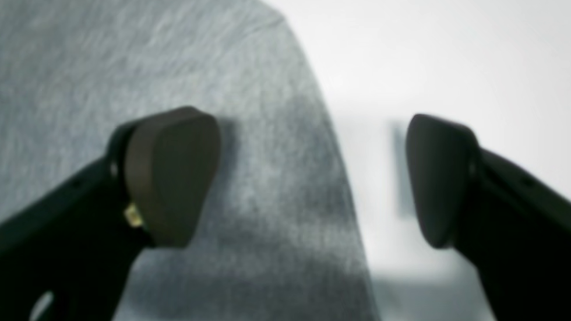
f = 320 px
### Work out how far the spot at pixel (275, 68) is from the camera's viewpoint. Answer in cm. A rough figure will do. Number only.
15

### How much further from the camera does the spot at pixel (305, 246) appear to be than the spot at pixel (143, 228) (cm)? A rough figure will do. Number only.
6

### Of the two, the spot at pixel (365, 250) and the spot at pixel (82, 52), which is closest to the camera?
spot at pixel (365, 250)

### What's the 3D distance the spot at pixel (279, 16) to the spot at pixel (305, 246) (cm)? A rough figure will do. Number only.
11

